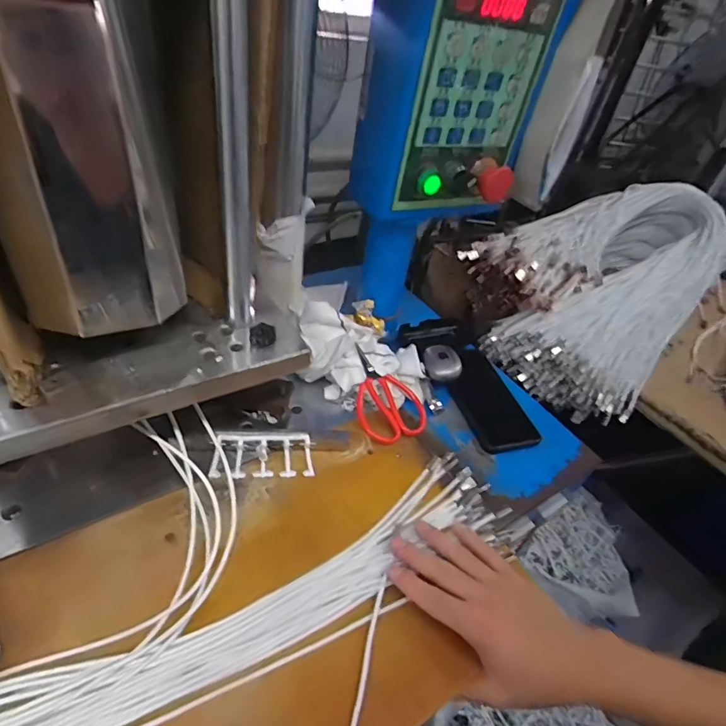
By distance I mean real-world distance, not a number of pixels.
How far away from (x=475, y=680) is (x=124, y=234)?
1.361ft

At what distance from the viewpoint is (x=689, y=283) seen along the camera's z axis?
77.3cm

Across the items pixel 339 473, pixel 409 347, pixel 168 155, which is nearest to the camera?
pixel 168 155

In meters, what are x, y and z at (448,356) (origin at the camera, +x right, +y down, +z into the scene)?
(0.107, -0.008, 0.564)

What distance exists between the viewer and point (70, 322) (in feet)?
1.046

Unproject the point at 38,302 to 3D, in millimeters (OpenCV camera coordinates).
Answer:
(-224, -42, 310)

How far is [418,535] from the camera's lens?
16.00 inches

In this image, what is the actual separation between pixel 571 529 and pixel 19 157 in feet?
2.915

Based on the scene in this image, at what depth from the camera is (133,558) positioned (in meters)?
0.370

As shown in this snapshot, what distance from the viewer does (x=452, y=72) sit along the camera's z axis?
1.336 ft

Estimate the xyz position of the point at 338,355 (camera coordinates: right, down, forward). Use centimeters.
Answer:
(-3.0, -0.9, 53.4)

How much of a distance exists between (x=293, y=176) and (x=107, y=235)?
193mm

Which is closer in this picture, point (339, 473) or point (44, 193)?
point (44, 193)

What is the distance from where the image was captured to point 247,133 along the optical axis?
0.322 metres

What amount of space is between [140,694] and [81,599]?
8.7 centimetres

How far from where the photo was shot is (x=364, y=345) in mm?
546

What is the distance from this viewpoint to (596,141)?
3.973 ft

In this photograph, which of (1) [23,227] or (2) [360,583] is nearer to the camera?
(1) [23,227]

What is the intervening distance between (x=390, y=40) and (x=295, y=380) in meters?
0.363

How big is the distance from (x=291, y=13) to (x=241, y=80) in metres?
0.097

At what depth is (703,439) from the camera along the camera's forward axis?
0.616m

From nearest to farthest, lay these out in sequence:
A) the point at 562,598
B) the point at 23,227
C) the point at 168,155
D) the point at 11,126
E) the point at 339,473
the point at 11,126 → the point at 23,227 → the point at 168,155 → the point at 339,473 → the point at 562,598

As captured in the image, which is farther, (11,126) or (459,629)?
(459,629)
